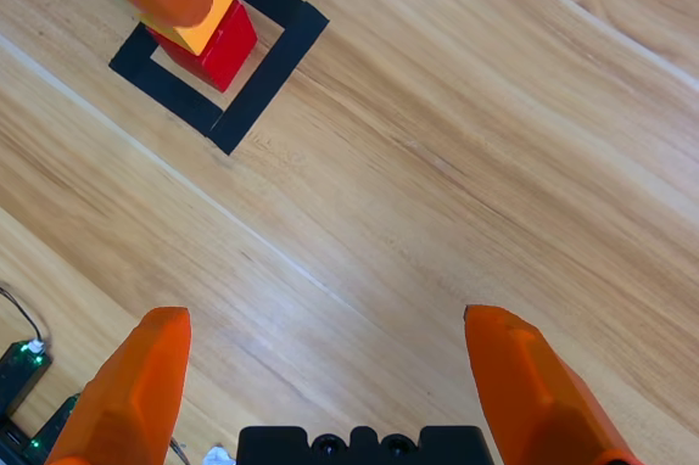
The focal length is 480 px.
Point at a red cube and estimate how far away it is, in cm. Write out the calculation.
Pixel: (218, 63)
Opposite edges: (177, 63), (255, 35)
Size in pixels = √((255 − 177)² + (63 − 35)²) = 83 px
Real size ≈ 5.0 cm
Depth = focal length × real size ÷ size in pixels = 480 × 5.0 ÷ 83 = 28.9 cm
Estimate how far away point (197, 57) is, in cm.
25.9
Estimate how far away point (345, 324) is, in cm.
29.2
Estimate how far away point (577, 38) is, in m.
0.271
